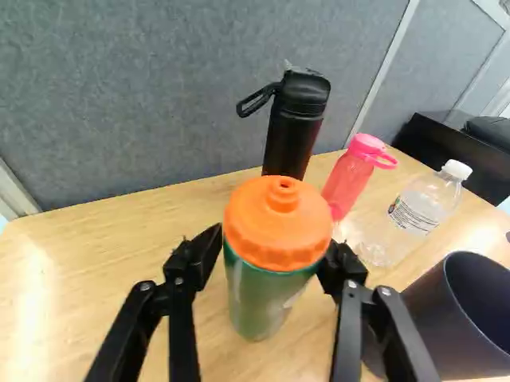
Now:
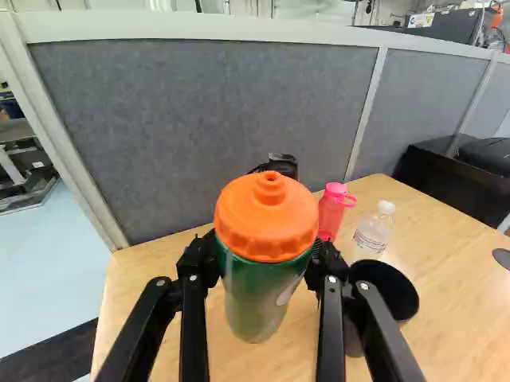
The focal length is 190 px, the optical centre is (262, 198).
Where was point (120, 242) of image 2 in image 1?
[24, 207]
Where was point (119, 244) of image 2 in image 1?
[21, 210]
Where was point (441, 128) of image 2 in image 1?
[443, 100]
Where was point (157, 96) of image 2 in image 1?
out of view
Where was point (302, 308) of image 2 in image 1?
[313, 310]
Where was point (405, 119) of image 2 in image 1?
[420, 79]
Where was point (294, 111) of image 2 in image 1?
[310, 23]
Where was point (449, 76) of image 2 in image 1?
[470, 36]
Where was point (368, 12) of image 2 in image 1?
out of view
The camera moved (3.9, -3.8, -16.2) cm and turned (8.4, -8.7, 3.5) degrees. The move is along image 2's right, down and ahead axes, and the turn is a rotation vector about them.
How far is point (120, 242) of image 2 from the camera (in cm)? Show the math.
In image 1: (24, 207)
Lens distortion: too large to triangulate
Depth ≈ 51.2 cm
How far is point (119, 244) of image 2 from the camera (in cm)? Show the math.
In image 1: (21, 210)
Lens distortion: too large to triangulate
Depth ≈ 51.4 cm
